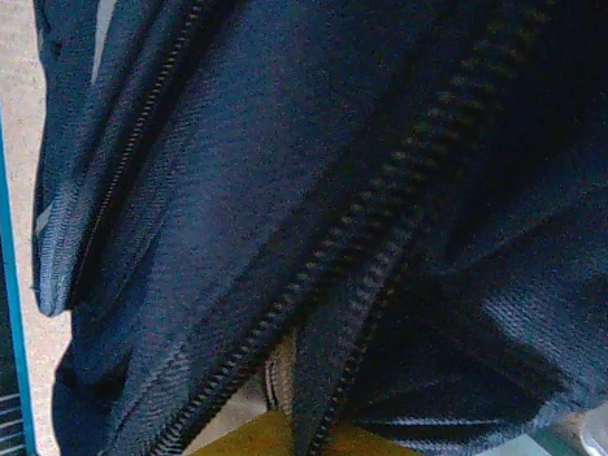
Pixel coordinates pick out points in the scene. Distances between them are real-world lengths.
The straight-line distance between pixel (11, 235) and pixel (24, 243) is 11.3 centimetres.
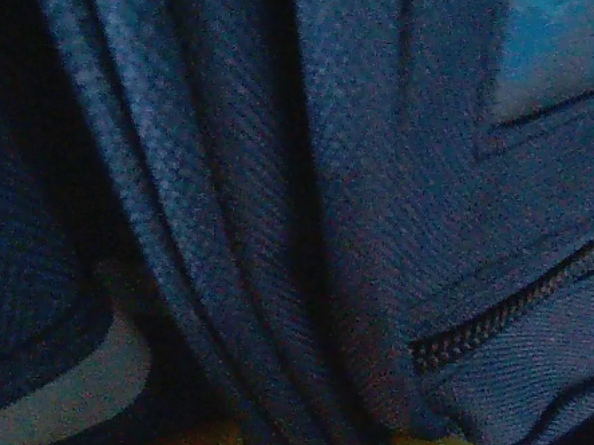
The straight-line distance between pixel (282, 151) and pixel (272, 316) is 2.1 centimetres.
